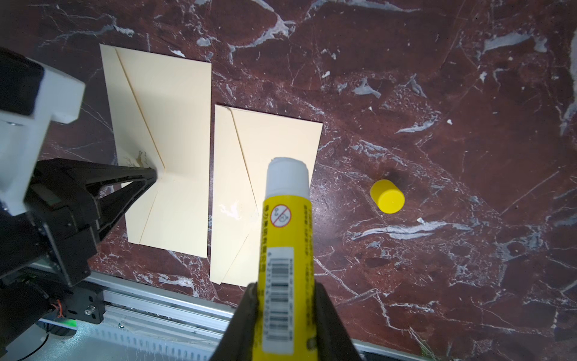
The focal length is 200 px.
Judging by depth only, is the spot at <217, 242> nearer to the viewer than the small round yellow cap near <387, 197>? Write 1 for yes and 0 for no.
0
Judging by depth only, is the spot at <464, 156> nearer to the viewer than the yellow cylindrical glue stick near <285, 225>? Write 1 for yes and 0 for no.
0
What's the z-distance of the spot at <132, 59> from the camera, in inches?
7.9 inches.
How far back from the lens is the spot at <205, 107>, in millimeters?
209 millimeters.
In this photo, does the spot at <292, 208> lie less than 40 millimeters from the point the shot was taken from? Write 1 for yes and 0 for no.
0
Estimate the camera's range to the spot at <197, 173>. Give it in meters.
0.234 meters.
